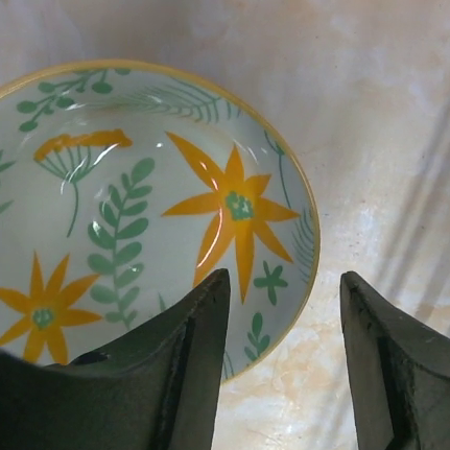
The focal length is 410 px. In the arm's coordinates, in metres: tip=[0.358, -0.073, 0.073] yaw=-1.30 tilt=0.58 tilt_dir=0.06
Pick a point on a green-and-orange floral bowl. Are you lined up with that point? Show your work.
Green-and-orange floral bowl: pixel (107, 182)
Spot straight below the gripper: (284, 279)
Error right in the image ≈ -0.067 m
Error up in the image ≈ 0.034 m
Image right, in the arm's axes = (cos(yaw), sin(yaw)) = (cos(-1.30), sin(-1.30)) = (0.267, -0.964)
Image up, in the arm's axes = (-sin(yaw), cos(yaw)) = (0.964, 0.267)
Move = error right · image right + error up · image up = -0.067 · (0.267, -0.964) + 0.034 · (0.964, 0.267) = (0.015, 0.074) m
New position = tip + move = (0.358, -0.073) + (0.015, 0.074) = (0.373, 0.001) m
Distance to move = √(0.015² + 0.074²) = 0.076 m
Lined up (within 0.02 m)? 0.076 ≥ 0.02, so no
